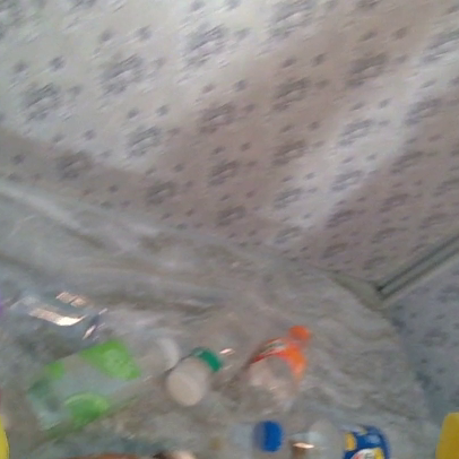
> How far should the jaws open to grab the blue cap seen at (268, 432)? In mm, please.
30
